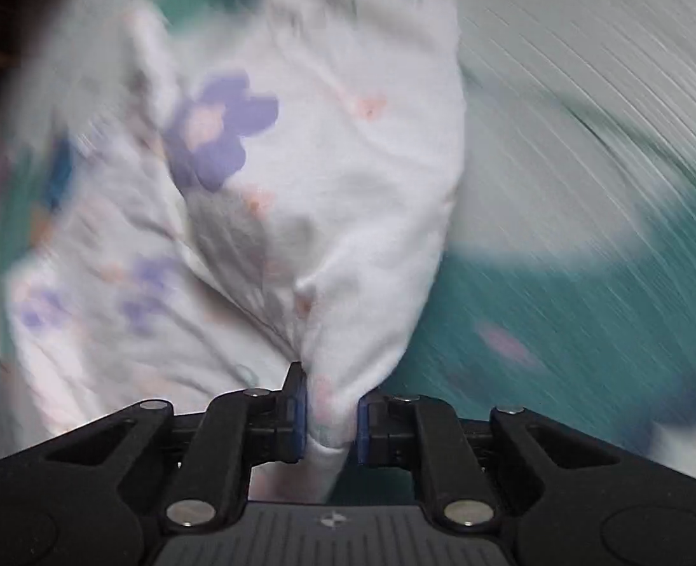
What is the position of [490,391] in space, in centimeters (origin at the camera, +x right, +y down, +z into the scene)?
(5.0, 3.8, 15.9)

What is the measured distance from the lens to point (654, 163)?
126mm

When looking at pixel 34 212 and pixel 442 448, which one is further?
pixel 34 212

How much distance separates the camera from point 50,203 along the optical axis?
46.3 cm

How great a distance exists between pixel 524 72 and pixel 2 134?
1.03m

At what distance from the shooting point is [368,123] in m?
0.16

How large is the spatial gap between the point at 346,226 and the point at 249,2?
0.20m

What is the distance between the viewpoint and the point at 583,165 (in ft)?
0.47

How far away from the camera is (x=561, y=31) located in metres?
0.14

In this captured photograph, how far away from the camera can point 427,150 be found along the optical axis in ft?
0.50

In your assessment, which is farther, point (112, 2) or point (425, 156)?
point (112, 2)

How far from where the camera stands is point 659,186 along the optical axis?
12.5 cm

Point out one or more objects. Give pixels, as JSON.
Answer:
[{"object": "floral garment", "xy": [324, 165]}]

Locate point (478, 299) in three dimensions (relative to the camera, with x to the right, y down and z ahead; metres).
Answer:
(0.046, 0.006, 0.163)

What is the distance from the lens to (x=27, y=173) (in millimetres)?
559

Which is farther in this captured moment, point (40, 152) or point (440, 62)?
point (40, 152)

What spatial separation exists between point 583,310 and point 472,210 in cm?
5.1
